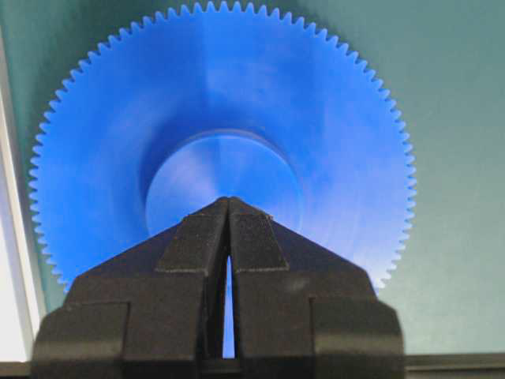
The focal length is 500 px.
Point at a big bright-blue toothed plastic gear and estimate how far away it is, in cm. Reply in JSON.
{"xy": [200, 104], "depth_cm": 20.0}
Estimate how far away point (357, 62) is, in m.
0.20
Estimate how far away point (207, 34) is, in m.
0.19
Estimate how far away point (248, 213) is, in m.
0.14
